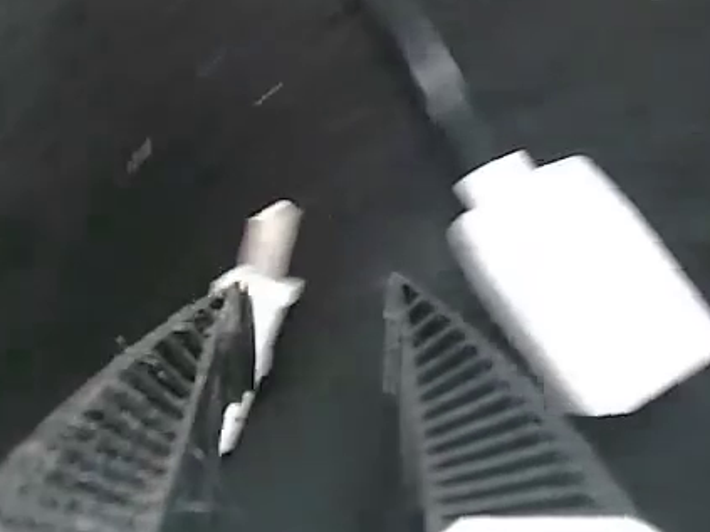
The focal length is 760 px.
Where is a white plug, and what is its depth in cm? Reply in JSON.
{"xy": [566, 264], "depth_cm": 15.2}
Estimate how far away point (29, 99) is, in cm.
17.9
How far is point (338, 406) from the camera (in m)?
0.163
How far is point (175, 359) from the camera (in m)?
0.111
